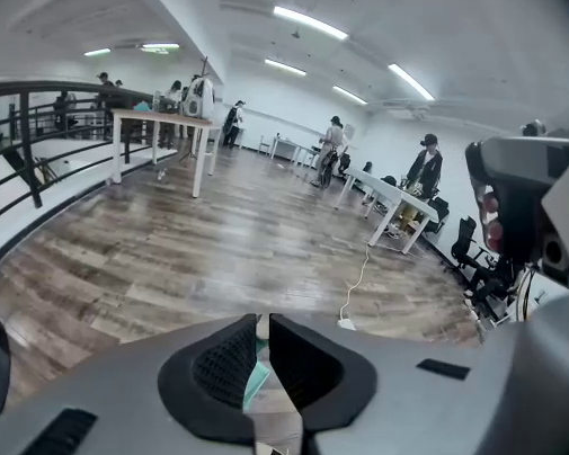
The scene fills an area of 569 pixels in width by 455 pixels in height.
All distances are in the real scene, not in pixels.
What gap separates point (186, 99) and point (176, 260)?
148.9cm

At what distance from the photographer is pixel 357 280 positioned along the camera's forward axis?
1.40m

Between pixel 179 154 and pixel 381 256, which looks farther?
pixel 179 154

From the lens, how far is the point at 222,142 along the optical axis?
5477mm

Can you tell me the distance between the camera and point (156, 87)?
3.76m

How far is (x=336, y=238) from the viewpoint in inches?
77.69

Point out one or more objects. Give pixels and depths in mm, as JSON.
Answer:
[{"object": "handle", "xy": [254, 382], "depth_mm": 415}]

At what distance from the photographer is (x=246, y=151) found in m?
5.73

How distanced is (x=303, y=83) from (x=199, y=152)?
634.7 cm

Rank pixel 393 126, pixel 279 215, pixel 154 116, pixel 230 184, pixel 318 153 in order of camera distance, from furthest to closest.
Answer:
pixel 393 126 → pixel 318 153 → pixel 230 184 → pixel 279 215 → pixel 154 116

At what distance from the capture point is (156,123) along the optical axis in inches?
70.77

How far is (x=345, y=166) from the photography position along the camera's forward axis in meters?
6.75

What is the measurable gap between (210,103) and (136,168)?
4.317 ft

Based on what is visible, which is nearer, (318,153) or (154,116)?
(154,116)

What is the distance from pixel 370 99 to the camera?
5144 mm

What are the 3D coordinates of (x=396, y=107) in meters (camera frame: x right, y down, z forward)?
(3.430, -3.563, 4.177)

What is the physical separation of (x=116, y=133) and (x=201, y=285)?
1.70 meters

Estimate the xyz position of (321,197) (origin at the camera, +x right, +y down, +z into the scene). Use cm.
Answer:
(74.1, -59.1, 338.4)
